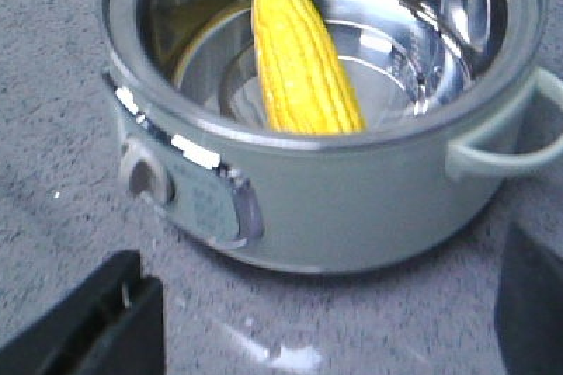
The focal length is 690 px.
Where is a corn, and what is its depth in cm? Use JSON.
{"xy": [308, 90], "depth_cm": 37.5}
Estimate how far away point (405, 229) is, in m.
0.356
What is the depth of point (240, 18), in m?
0.467
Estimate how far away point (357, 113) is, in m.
0.374
